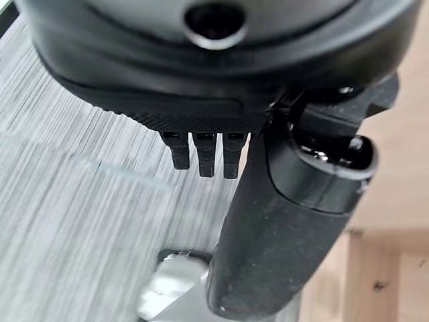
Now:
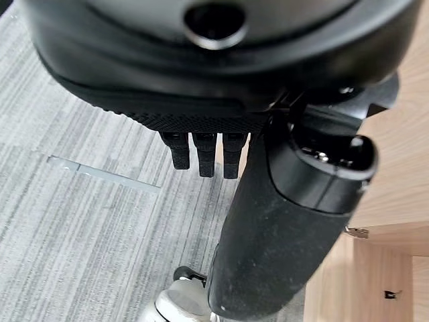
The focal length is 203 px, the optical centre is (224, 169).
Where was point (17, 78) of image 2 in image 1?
[38, 77]
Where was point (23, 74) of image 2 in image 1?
[44, 72]
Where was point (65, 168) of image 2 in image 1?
[87, 165]
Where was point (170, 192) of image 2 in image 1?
[184, 189]
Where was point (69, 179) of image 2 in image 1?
[91, 176]
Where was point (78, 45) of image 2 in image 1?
on the gripper
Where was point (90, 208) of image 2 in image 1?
[111, 203]
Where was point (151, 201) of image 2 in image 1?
[167, 198]
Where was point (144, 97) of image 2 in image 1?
on the gripper
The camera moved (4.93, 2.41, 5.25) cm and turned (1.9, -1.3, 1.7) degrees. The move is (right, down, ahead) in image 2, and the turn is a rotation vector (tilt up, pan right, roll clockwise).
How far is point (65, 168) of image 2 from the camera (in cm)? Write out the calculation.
In image 1: (87, 165)
Lens distortion: small
Corrected for the turn = (87, 165) rotated by (-1.9, 1.3, -1.7) degrees = (94, 176)
Parallax in x = 94 - 65 = 29 px
Pixels from centre = 94 - 224 = -130 px
Depth = (focal length * move right - pixels from centre * move ahead) / parallax = (203 * 4.93 - (-130) * 5.25) / 29 = (1000.79 - (-682.5)) / 29 = 1683.29 / 29 = 58.0 cm
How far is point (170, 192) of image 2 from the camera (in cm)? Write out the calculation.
In image 1: (184, 189)
Lens distortion: small
Corrected for the turn = (184, 189) rotated by (-1.9, 1.3, -1.7) degrees = (189, 197)
Parallax in x = 189 - 170 = 19 px
Pixels from centre = 189 - 224 = -35 px
Depth = (focal length * move right - pixels from centre * move ahead) / parallax = (203 * 4.93 - (-35) * 5.25) / 19 = (1000.79 - (-183.75)) / 19 = 1184.54 / 19 = 62.3 cm
